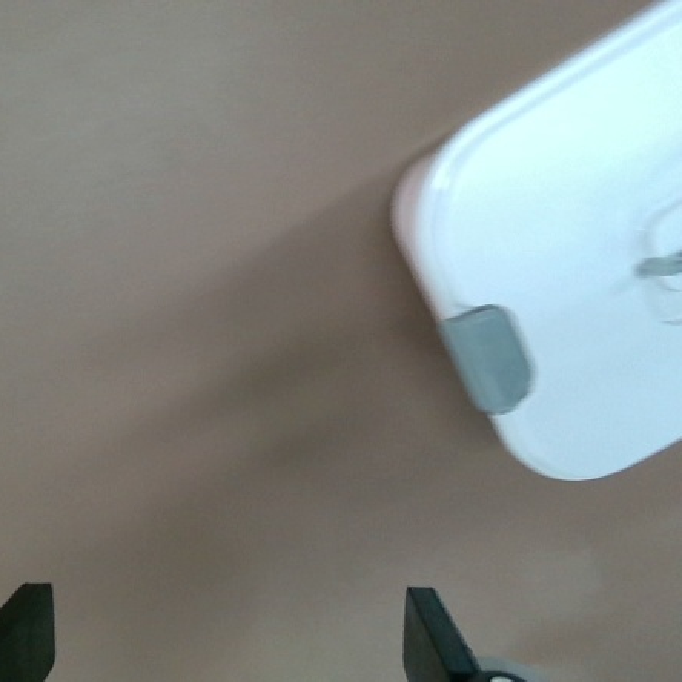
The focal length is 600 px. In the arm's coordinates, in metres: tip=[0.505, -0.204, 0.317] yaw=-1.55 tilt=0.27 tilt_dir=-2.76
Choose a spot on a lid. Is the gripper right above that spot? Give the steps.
Lid: pixel (576, 234)
Going straight down, the gripper lands at: (214, 317)
Offset right in the image ≈ 0.208 m
Offset up in the image ≈ 0.073 m
Image right, in the arm's axes = (cos(yaw), sin(yaw)) = (cos(-1.55), sin(-1.55)) = (0.021, -1.000)
Image up, in the arm's axes = (-sin(yaw), cos(yaw)) = (1.000, 0.021)
Move = offset right × image right + offset up × image up = 0.208 × (0.021, -1.000) + 0.073 × (1.000, 0.021) = (0.077, -0.206) m
Goal = tip + move = (0.505, -0.204) + (0.077, -0.206) = (0.582, -0.410) m
Length of the move = √(0.077² + (-0.206)²) = 0.220 m
Lined up (within 0.02 m)? 0.220 ≥ 0.02, so no
